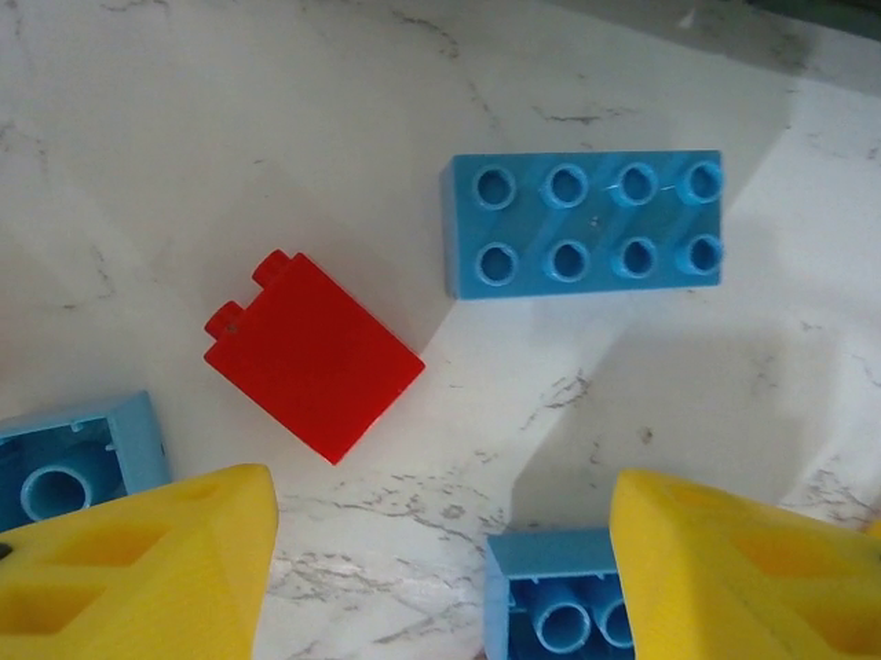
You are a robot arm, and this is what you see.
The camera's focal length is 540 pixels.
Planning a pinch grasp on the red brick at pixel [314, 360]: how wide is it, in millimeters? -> About 38 mm
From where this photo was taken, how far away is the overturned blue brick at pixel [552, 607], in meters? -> About 0.126 m
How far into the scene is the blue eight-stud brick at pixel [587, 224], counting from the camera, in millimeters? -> About 119 mm
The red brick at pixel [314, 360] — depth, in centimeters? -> About 12.0 cm
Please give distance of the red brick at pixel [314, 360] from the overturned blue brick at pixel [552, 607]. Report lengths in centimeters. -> About 8.0 cm
